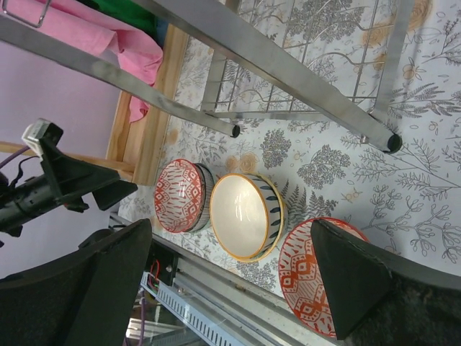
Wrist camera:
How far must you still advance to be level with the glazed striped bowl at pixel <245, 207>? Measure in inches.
5.8 inches.
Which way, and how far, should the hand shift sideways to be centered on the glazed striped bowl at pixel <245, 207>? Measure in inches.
0.7 inches to the right.
